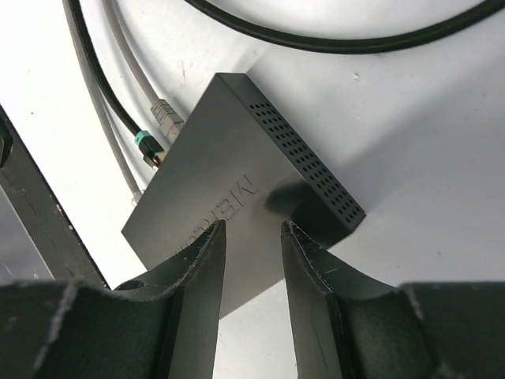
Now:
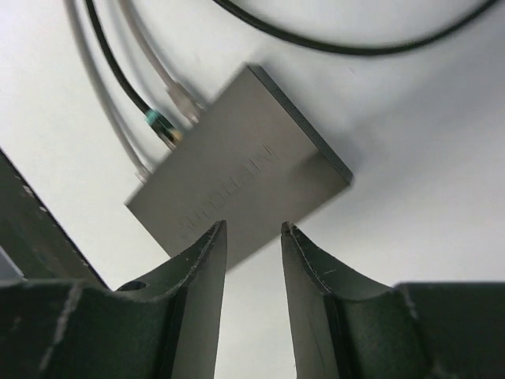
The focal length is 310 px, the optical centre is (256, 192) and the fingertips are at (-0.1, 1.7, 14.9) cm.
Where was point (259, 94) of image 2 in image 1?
[231, 108]
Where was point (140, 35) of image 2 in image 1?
[125, 47]
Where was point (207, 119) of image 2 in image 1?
[183, 140]
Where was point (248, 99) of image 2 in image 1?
[221, 113]
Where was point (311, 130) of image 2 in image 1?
[305, 155]
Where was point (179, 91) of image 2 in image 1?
[161, 109]
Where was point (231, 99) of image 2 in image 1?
[204, 116]
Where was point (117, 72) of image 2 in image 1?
[107, 90]
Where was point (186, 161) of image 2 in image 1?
[170, 184]
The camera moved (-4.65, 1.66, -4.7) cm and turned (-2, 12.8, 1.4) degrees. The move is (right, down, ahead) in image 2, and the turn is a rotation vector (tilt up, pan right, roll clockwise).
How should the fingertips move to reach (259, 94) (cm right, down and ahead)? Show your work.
Match in image 1: (231, 108)
Lens distortion: small
Corrected for the turn = (231, 108) rotated by (2, -12.8, -1.4) degrees = (156, 94)
Disparity in x = 156 - 259 = -103 px
Pixels from centre = 156 - 256 = -100 px
Depth = (focal length * move right - pixels from centre * move ahead) / disparity = (310 * (-4.65) - (-100) * (-4.7)) / (-103) = (-1441.5 - 470) / (-103) = -1911.5 / (-103) = 18.6 cm
Right of the camera = (x - centre x) * depth / focal length = (259 - 256) * 18.6 / 310 = 0.2 cm
Down from the camera = (y - centre y) * depth / focal length = (94 - 192) * 18.6 / 310 = -5.9 cm
Offset = (right, down, depth) - fingertips = (0.2, -5.9, 18.6) - (-0.1, 1.7, 14.9) = (0.3, -7.6, 3.7) cm
Between the fingers? no
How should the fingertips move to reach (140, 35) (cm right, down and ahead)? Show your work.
Match in image 1: (125, 47)
Lens distortion: small
Corrected for the turn = (125, 47) rotated by (2, -12.8, -1.4) degrees = (25, 17)
Disparity in x = 25 - 140 = -115 px
Pixels from centre = 25 - 256 = -231 px
Depth = (focal length * move right - pixels from centre * move ahead) / disparity = (310 * (-4.65) - (-231) * (-4.7)) / (-115) = (-1441.5 - 1085.7) / (-115) = -2527.2 / (-115) = 22.0 cm
Right of the camera ~ -8.4 cm
Down from the camera ~ -11.2 cm
Offset = (right, down, depth) - fingertips = (-8.4, -11.2, 22.0) - (-0.1, 1.7, 14.9) = (-8.3, -12.9, 7.1) cm
Between the fingers? no
